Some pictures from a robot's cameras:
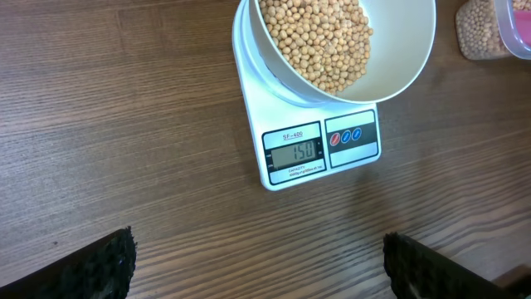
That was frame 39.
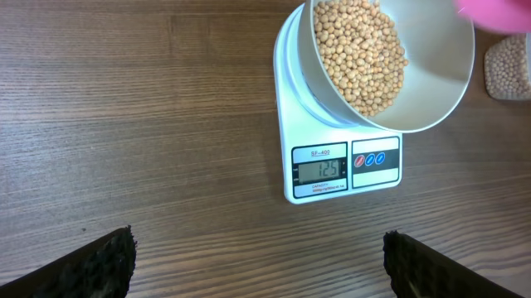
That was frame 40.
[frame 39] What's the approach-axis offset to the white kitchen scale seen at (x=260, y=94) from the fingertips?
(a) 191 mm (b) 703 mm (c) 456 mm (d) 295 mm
a
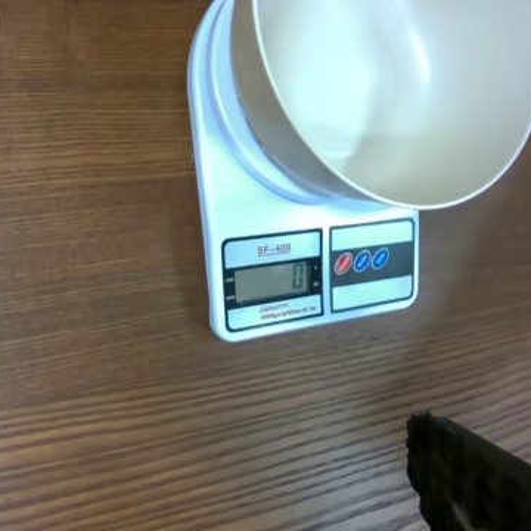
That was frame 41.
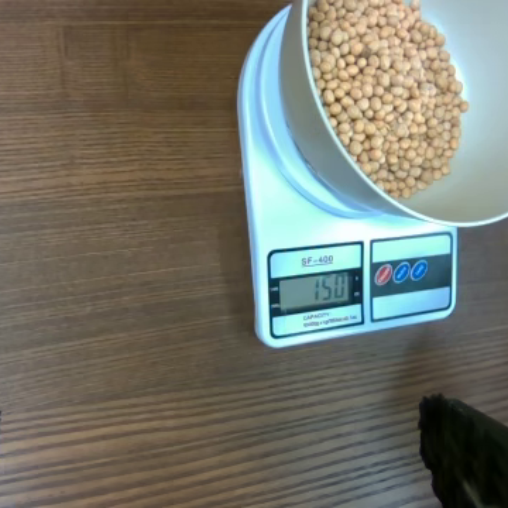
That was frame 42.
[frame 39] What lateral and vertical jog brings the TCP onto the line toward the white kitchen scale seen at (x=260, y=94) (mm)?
Left: 5 mm, then up: 4 mm
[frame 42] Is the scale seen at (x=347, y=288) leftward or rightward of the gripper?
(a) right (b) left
a
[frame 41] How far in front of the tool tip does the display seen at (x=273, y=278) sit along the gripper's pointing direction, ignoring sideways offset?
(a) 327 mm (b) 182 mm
b
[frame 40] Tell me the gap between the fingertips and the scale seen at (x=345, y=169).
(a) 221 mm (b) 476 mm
a
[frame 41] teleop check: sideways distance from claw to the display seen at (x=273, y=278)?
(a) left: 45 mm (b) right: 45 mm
b
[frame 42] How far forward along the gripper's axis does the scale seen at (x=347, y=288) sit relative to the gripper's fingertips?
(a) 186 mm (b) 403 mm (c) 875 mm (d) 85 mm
a
